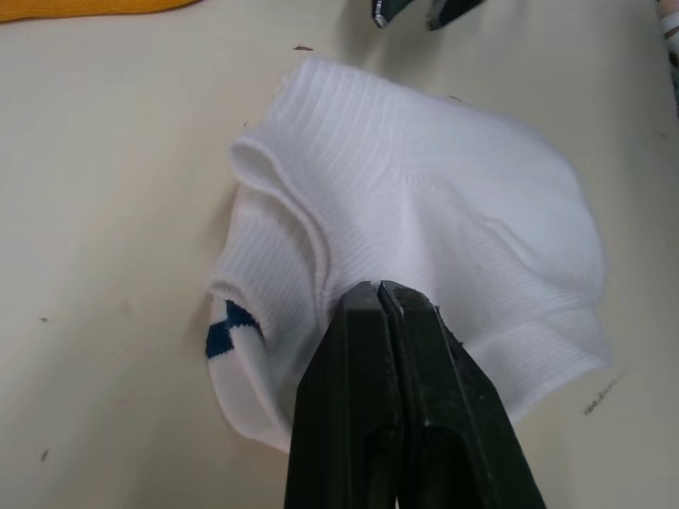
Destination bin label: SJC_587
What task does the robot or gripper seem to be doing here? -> It seems to be picking up or folding a piece of clothing on a table.
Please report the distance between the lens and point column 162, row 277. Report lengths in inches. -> ~4.2 inches
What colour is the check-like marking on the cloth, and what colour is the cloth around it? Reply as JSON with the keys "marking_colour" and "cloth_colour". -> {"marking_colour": "blue", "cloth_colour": "white"}
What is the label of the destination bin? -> SJC_587
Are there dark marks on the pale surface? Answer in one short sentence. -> Yes, there are a few small dark marks on it.
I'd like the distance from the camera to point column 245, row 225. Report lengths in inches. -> ~3.5 inches
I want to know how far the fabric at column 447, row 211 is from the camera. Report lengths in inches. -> ~4.3 inches
